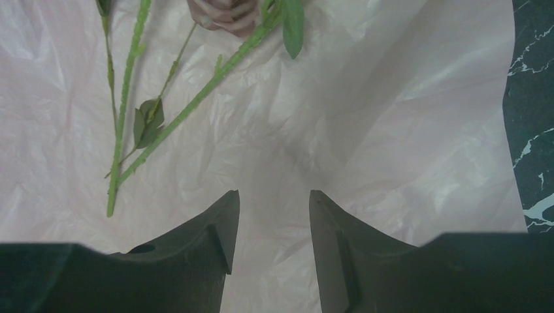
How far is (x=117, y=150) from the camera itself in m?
0.262

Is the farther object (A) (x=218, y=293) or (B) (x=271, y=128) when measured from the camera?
(B) (x=271, y=128)

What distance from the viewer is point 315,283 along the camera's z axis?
9.65 inches

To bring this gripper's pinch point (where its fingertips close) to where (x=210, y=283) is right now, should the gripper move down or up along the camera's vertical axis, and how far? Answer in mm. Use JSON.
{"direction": "down", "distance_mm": 17}

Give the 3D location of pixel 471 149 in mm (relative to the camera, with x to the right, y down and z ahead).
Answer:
(126, -6, 182)

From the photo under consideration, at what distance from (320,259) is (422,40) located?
5.69 inches

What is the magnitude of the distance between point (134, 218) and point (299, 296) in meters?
0.179

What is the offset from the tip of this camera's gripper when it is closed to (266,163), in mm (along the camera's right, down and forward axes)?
(-7, -16, 75)

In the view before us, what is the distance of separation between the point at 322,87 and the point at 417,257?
16.9 cm

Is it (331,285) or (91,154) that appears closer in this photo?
(331,285)

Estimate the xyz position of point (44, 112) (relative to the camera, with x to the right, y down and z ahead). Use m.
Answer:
(-0.229, -0.046, 0.274)

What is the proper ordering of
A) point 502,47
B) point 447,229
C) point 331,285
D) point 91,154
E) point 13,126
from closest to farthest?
1. point 331,285
2. point 502,47
3. point 447,229
4. point 91,154
5. point 13,126

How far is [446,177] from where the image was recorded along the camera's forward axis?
7.51 inches

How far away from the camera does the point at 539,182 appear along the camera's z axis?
0.177 m

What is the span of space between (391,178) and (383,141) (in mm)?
28

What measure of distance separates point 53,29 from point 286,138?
0.217m

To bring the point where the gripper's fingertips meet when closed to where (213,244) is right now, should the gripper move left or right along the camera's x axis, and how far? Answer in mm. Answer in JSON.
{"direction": "left", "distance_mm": 18}

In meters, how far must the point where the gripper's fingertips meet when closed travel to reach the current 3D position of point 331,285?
0.068

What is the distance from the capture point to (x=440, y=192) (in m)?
0.195

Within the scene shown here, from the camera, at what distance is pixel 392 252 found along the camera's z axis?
6.7cm

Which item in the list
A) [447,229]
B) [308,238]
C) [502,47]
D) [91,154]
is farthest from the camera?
[91,154]

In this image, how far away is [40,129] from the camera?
284 mm

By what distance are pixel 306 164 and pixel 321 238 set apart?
0.114m

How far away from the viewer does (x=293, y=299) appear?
259 mm

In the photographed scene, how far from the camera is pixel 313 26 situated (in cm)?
18.6

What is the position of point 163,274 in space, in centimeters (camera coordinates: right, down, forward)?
(-2.0, 2.0, 4.9)

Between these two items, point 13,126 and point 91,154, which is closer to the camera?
point 91,154
